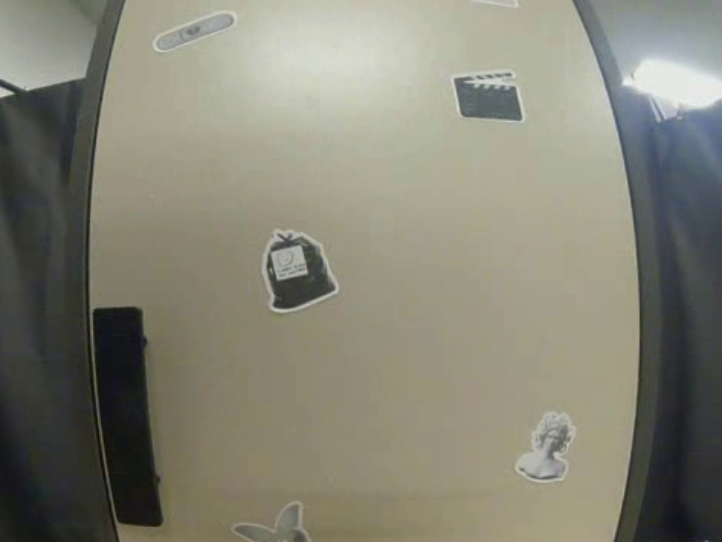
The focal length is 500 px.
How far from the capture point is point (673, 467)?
83.7 cm

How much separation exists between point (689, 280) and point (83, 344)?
111.7 cm

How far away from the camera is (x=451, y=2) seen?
1.016 ft

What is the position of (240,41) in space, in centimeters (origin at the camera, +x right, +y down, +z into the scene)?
(-7.7, -18.2, 30.1)

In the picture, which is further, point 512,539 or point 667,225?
point 667,225

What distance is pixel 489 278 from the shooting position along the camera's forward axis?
0.286 meters

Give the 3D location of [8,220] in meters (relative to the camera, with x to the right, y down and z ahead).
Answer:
(-0.809, -0.179, 0.959)

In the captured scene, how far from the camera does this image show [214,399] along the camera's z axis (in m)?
0.269

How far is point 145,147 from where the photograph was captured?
0.947 feet

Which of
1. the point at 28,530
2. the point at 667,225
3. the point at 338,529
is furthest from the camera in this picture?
the point at 667,225

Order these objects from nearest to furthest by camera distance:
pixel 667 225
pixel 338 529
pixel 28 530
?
1. pixel 338 529
2. pixel 28 530
3. pixel 667 225

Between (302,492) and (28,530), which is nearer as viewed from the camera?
(302,492)

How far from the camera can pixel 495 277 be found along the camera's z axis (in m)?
0.286

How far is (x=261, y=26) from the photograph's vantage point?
0.993 ft

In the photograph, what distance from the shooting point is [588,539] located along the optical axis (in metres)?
0.266

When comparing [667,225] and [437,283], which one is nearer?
[437,283]

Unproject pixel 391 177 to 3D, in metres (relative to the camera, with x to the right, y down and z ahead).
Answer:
(0.018, -0.064, 0.292)

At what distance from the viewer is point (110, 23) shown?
30.3 centimetres

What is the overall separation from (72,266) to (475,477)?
0.289 metres

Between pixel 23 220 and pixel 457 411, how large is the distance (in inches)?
43.86

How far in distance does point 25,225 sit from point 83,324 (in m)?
0.943

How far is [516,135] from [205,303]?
223mm

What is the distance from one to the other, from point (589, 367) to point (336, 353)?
0.156 meters
